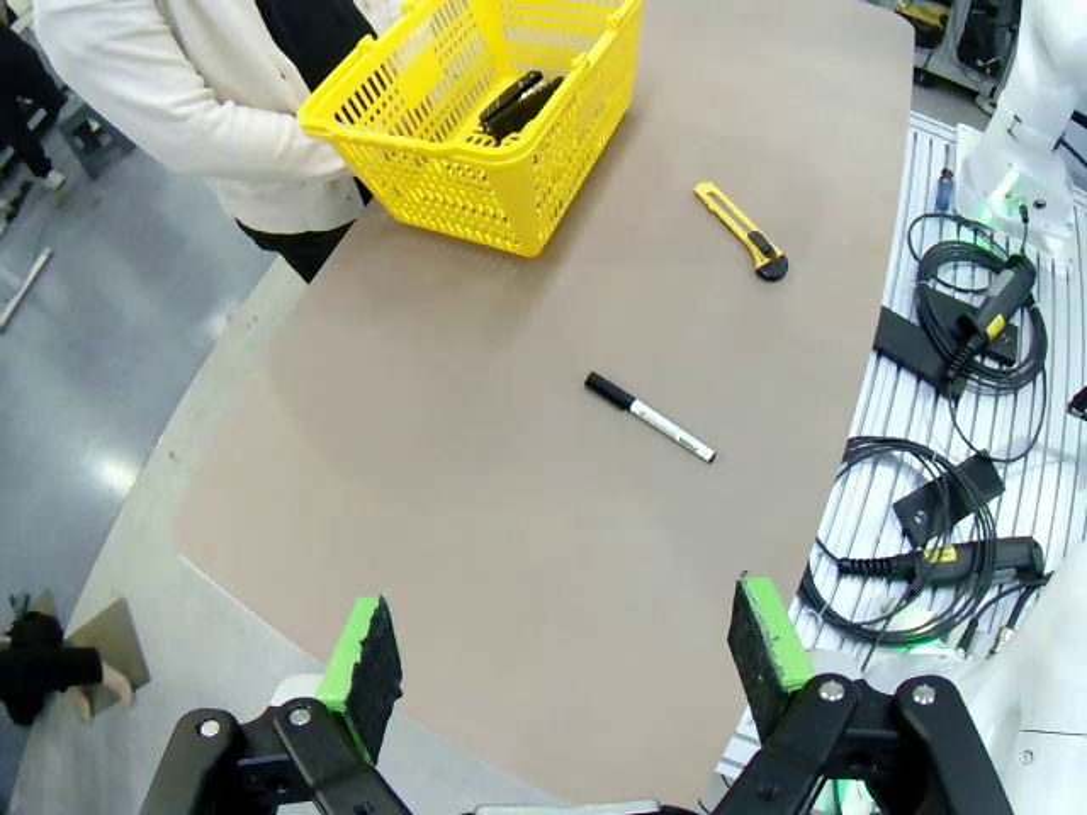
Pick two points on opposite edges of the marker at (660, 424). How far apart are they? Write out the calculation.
Physical size ≈ 13.5 cm
Edges: (587, 377), (712, 459)
Size in the image = √((712 − 587)² + (459 − 377)²) = 149 px
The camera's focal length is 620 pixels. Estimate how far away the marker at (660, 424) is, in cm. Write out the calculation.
Distance = focal length × physical size ÷ size in the image = 620 × 13.5 ÷ 149 = 56.2 cm
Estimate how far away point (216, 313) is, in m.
1.891
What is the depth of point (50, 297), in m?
2.170
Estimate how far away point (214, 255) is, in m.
2.011
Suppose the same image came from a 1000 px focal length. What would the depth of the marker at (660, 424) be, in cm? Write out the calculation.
Distance = focal length × physical size ÷ size in the image = 1000 × 13.5 ÷ 149 = 90.6 cm
